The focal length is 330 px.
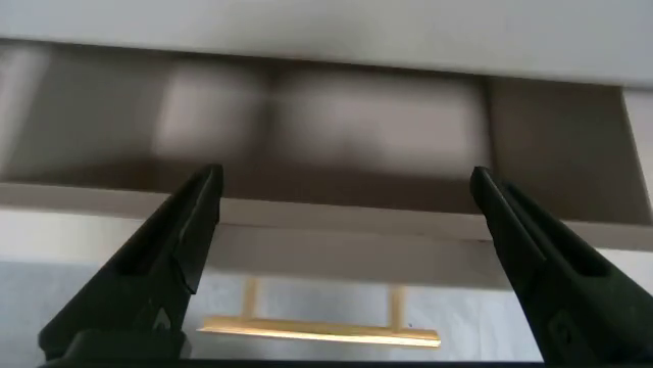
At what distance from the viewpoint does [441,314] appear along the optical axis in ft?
1.900

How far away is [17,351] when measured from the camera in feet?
1.867

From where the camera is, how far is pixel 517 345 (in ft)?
1.832

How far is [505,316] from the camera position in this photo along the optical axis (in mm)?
576

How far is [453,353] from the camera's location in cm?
55.7

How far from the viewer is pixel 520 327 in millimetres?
570

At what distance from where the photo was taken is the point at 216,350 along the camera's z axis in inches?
22.16
